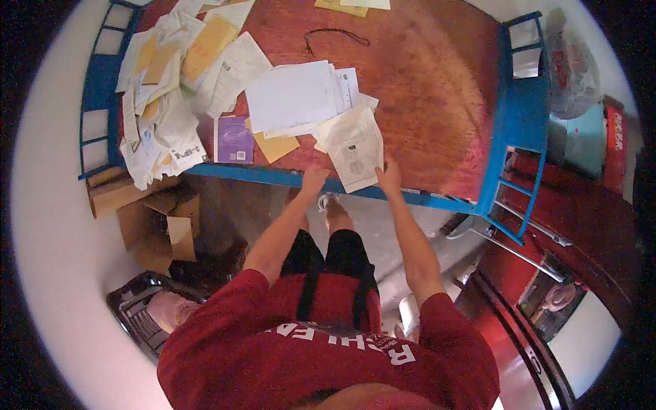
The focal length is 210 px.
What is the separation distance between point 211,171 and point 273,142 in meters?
0.276

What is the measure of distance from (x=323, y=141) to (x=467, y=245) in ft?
3.745

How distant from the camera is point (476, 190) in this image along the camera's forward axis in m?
0.689

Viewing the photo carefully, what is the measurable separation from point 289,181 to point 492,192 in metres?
0.822

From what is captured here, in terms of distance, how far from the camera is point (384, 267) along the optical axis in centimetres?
117.4

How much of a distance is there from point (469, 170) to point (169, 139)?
113.9cm

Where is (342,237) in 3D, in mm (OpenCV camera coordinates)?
(45, 117, 669)

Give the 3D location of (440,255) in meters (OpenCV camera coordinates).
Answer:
(0.803, 0.391, 1.316)

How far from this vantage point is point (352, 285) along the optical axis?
1.714 ft

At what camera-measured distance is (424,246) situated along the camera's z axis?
40.6 centimetres

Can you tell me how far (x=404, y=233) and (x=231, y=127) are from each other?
63.9 centimetres

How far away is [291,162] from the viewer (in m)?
0.701

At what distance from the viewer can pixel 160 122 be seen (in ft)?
1.814

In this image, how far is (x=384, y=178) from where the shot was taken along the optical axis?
571 millimetres

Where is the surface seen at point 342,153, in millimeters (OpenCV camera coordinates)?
(46, -160, 689)

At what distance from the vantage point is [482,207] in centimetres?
71.7

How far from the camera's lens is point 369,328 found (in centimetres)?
42.0

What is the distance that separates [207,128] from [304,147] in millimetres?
372
